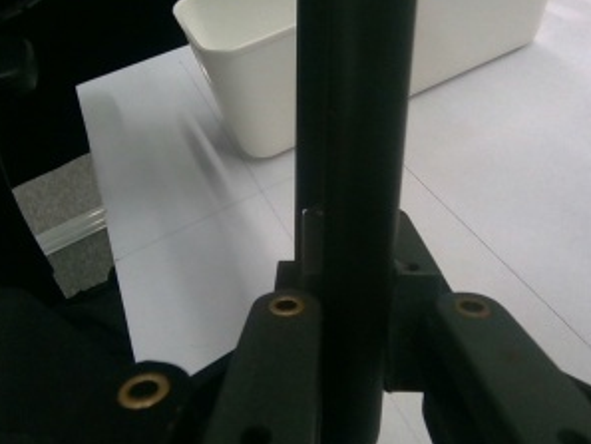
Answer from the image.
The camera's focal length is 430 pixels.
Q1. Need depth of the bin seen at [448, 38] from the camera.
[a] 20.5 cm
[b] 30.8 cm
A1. [b]

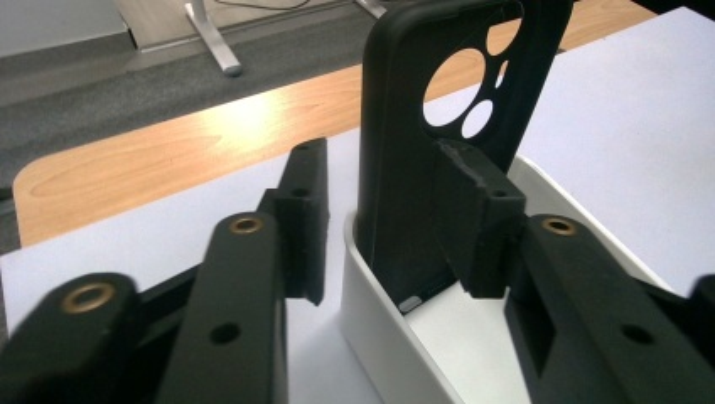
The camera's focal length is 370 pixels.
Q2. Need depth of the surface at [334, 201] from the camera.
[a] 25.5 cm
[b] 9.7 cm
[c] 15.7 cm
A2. [a]

